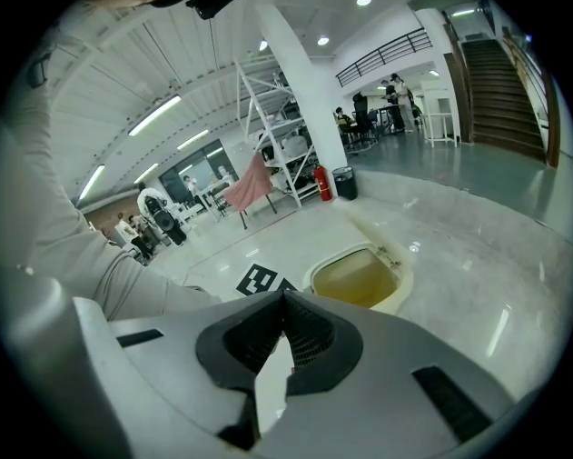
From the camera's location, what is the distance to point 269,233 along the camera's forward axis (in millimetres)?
1527

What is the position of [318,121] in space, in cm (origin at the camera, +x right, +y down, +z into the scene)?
(33.2, -111.8, 117.7)

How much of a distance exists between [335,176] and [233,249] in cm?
140.7

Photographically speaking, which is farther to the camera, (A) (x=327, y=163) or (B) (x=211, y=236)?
(B) (x=211, y=236)

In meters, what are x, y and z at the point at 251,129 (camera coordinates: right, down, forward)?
(-0.675, -1.957, 2.282)

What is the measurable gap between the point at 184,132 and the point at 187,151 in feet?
2.190

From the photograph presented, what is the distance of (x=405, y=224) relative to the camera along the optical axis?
81.3cm

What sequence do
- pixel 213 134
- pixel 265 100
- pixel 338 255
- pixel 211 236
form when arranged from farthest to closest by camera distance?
pixel 213 134 → pixel 211 236 → pixel 265 100 → pixel 338 255

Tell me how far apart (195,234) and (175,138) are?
3.264m

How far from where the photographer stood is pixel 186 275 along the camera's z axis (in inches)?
58.49

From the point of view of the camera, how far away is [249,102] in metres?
1.795

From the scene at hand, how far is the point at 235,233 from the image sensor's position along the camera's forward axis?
1.907 m

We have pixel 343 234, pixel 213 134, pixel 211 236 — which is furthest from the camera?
pixel 213 134

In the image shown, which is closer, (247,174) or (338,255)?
(338,255)

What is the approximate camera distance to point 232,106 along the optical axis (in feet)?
10.310

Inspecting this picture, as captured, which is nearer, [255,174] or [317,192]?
[255,174]

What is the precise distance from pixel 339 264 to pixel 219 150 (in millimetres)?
5073

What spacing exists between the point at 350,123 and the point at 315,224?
3587mm

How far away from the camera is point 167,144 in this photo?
3139mm

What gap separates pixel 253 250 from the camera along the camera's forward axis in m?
1.356

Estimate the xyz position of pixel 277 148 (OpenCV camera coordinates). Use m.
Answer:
(-0.099, -0.892, 1.375)

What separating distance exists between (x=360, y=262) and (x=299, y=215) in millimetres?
1189

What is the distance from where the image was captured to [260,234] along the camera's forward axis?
1563 mm
